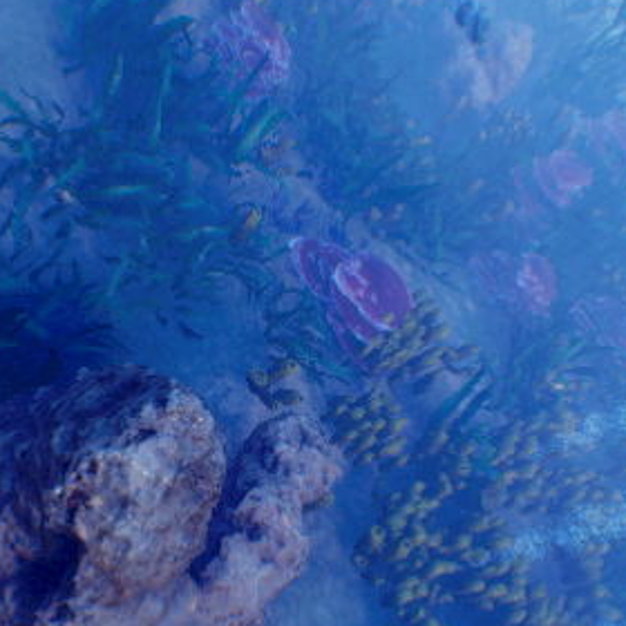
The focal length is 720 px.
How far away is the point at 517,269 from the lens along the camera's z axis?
10871 mm

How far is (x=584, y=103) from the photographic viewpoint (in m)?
15.1

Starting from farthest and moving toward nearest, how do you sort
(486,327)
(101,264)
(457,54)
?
(457,54)
(486,327)
(101,264)

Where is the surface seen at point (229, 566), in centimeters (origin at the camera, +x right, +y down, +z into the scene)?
(-61, 185, 495)

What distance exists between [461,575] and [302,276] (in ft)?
12.5

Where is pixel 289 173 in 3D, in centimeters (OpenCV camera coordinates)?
(-33, -173, 947)

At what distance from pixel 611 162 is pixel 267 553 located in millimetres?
11096

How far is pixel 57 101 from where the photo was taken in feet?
24.3

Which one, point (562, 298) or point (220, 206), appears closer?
point (220, 206)

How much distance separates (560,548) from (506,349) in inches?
122

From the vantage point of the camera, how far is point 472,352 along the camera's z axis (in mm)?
10457

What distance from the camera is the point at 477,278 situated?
11256 millimetres

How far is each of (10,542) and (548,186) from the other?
1045 cm

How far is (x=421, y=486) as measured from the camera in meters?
8.40

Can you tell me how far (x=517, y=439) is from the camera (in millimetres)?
9580

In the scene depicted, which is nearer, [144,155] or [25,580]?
[25,580]

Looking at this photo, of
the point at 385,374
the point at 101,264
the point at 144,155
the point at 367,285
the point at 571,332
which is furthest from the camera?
the point at 571,332

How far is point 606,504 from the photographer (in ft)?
32.4

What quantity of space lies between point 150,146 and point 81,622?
16.1ft

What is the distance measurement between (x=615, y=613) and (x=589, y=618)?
355 millimetres

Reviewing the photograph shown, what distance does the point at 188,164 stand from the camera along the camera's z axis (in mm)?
8022

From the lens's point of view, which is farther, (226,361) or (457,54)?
(457,54)

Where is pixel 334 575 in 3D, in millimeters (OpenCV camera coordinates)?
(207, 2682, 6996)
